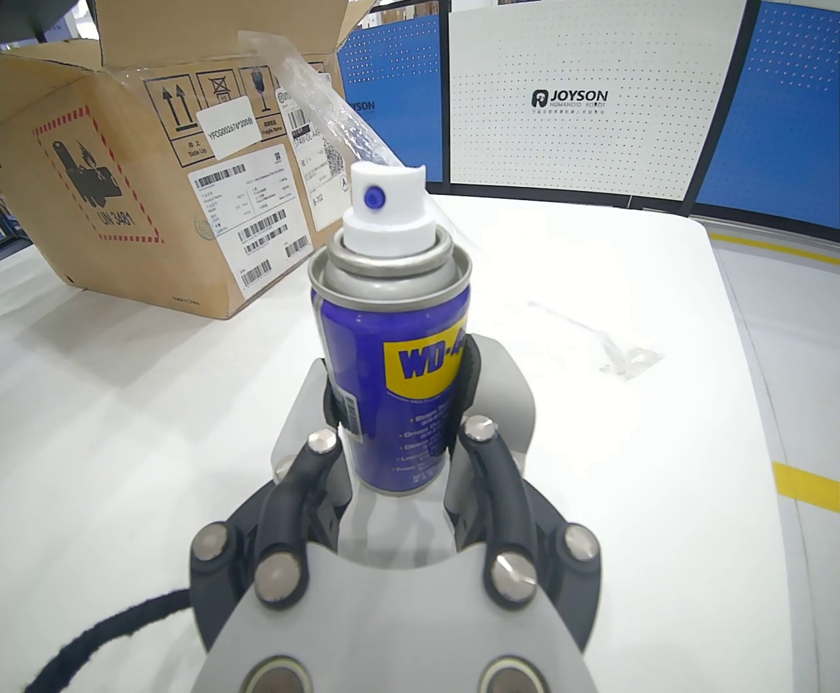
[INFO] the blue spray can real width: 42 millimetres
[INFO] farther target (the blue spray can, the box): the box
